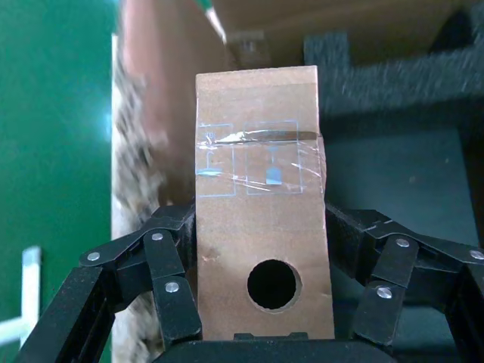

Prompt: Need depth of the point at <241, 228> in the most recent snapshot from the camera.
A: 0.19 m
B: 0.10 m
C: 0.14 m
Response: C

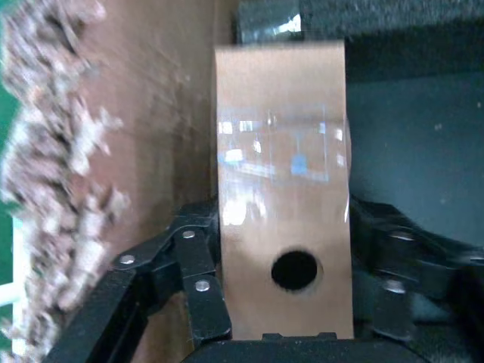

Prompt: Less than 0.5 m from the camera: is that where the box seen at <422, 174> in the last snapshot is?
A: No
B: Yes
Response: B

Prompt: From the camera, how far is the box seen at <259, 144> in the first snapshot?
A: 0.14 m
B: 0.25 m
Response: A

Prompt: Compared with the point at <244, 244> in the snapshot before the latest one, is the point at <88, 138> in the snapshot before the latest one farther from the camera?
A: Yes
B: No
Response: A

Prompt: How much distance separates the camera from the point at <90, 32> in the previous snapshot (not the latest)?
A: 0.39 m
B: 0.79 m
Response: A

